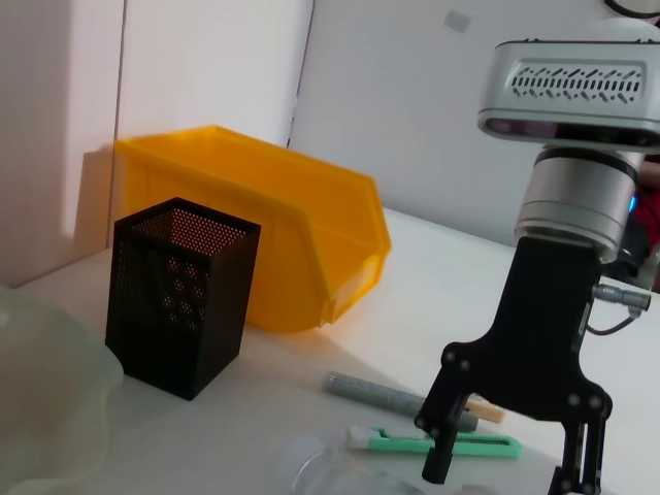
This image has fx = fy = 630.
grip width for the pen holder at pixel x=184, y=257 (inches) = 3.8
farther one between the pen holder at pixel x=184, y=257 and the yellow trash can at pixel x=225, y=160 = yellow trash can
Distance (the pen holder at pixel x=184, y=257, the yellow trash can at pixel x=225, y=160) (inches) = 9.7
